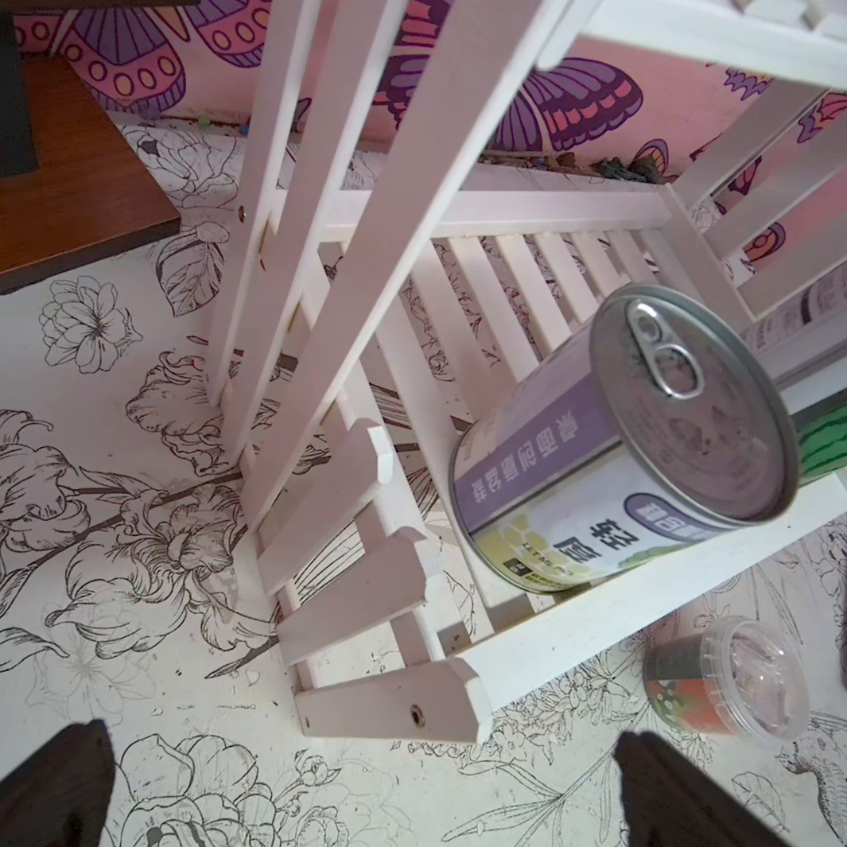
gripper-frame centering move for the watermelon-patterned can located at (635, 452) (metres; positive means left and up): (-0.070, 0.026)
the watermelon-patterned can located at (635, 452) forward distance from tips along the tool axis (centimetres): 6.1
